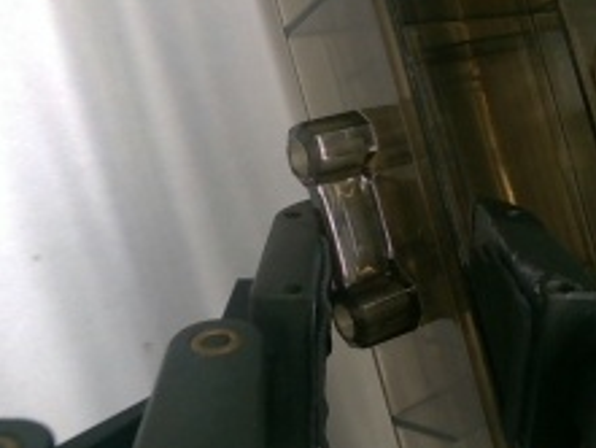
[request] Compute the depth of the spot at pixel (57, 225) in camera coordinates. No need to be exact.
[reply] about 13 cm
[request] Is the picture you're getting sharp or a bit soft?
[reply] A bit soft and grainy
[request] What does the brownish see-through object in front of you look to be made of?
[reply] Tinted clear plastic
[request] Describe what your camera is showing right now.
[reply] Dark gripper fingers are on either side of part of a see-through brownish object with a dumbbell-shaped piece on it, against a pale background.
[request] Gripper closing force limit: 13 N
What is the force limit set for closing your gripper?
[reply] 13 N
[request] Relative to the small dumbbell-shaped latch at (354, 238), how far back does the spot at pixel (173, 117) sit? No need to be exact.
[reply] about 5 cm
